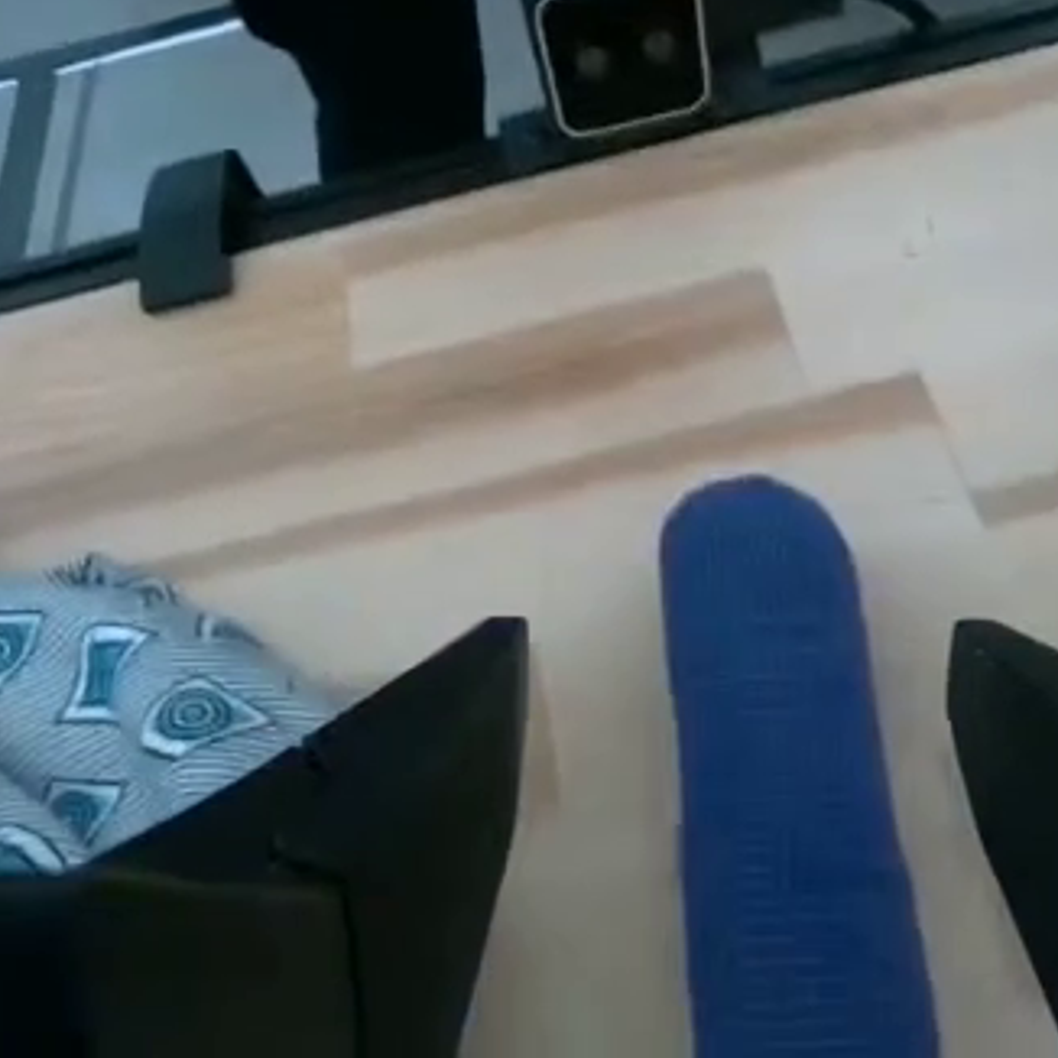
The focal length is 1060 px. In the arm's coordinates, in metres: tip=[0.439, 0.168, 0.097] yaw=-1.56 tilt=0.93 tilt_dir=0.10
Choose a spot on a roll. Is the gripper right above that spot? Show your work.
Roll: pixel (787, 767)
Spot straight below the gripper: (754, 831)
Error right in the image ≈ 0.006 m
Error up in the image ≈ 0.011 m
Image right, in the arm's axes = (cos(yaw), sin(yaw)) = (cos(-1.56), sin(-1.56)) = (0.011, -1.000)
Image up, in the arm's axes = (-sin(yaw), cos(yaw)) = (1.000, 0.011)
Move = error right · image right + error up · image up = 0.006 · (0.011, -1.000) + 0.011 · (1.000, 0.011) = (0.011, -0.006) m
Target = tip + move = (0.439, 0.168) + (0.011, -0.006) = (0.450, 0.162) m
Distance to move = √(0.011² + (-0.006)²) = 0.013 m
Lined up (within 0.02 m)? 0.013 < 0.02, so yes
